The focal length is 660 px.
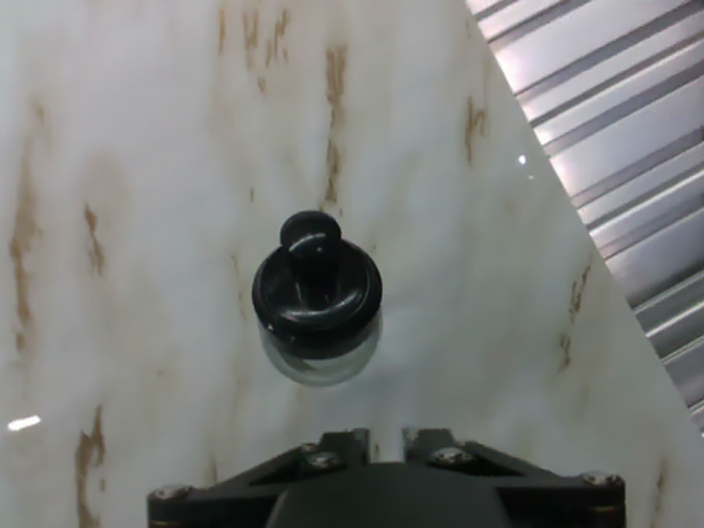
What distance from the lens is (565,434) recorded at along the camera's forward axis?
0.43 meters

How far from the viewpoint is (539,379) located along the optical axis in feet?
1.41

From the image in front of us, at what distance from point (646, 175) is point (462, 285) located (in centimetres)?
14.3

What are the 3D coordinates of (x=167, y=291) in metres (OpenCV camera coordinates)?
(-0.116, 0.017, 0.428)

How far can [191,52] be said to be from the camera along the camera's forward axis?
42.3cm

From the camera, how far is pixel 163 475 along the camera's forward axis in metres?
0.43

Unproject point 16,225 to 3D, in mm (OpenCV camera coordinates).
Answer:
(-206, -24, 427)

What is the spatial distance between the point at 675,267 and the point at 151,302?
34.3 cm

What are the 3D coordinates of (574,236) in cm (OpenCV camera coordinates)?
(14.7, -1.8, 42.8)

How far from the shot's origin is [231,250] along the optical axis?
1.403ft

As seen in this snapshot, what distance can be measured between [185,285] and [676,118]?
1.114ft

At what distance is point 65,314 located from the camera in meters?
0.43

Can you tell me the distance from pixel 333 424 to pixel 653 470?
215 millimetres

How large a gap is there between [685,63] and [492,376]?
0.24 meters

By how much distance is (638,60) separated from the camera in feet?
1.40

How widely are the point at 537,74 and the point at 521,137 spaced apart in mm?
43

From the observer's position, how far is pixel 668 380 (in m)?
0.43

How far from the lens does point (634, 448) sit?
0.43 m
